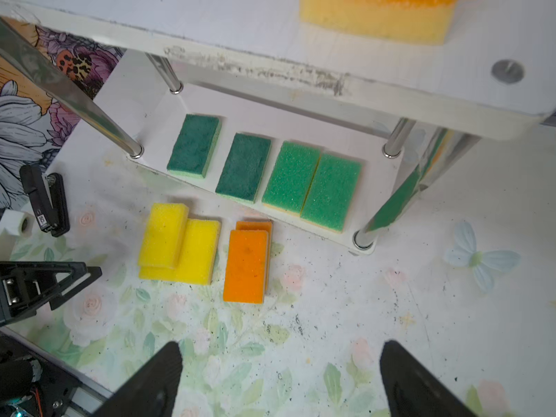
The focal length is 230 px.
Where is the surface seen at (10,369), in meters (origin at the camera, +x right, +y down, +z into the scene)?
(-0.431, 0.243, 0.369)

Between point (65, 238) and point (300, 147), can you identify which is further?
point (65, 238)

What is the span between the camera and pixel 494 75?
0.10m

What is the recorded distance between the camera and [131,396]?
0.06m

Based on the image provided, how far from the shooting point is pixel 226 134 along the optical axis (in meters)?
0.46

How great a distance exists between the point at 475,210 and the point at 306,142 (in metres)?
0.33

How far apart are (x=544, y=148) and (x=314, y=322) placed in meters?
0.53

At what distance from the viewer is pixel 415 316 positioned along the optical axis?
0.37 metres

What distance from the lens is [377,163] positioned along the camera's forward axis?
0.40 meters

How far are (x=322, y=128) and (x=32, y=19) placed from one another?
367 millimetres

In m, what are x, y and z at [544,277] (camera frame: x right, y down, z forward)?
(0.434, 0.105, 0.367)

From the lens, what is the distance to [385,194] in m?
0.38

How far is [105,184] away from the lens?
54.6cm

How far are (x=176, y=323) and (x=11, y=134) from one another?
58.1 centimetres

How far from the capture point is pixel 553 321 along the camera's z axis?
0.34 m

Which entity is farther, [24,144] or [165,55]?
[24,144]

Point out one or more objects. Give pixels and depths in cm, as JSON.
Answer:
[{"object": "dark green sponges", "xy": [195, 146], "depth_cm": 43.7}]
